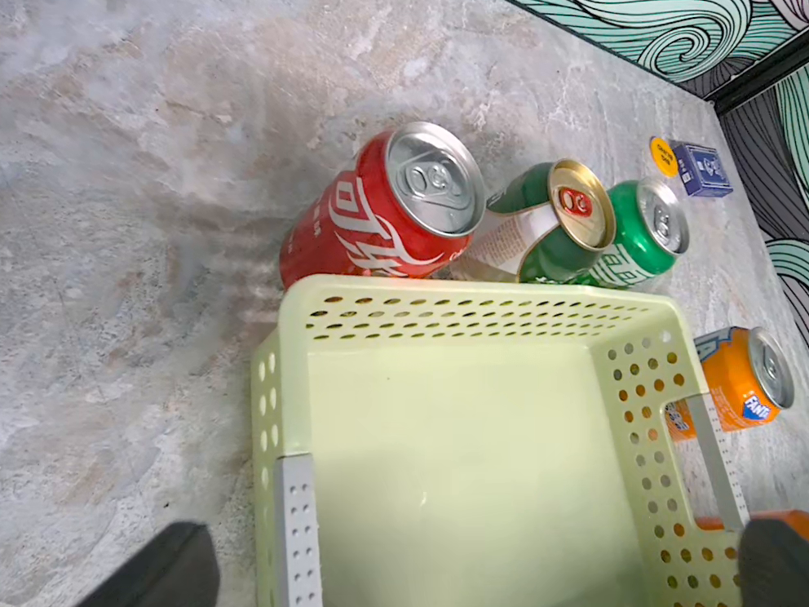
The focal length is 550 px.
Question: Tell me how far into the scene the basket at (488,515) sits, measured from the camera. Answer in centimeters.
Answer: 32.7 cm.

Question: Tell me how far into the scene the green can at (645,250) sits, measured from the camera. Answer in centimeters.
Answer: 35.3 cm.

Question: Tell me how far into the scene the orange can at (749,378) sits, measured from the camera. Answer in centimeters.
Answer: 36.4 cm.

Question: Tell me how far into the scene the red can at (395,215) sits, measured from the camera. Answer in centimeters.
Answer: 23.3 cm.

Question: need to line the fingers up with the green can at (645,250), which way, left or right?
Answer: Right.

Question: For the basket at (488,515), what's the left/right correction for the gripper? Answer in centimeters.
Answer: 0.8 cm right.

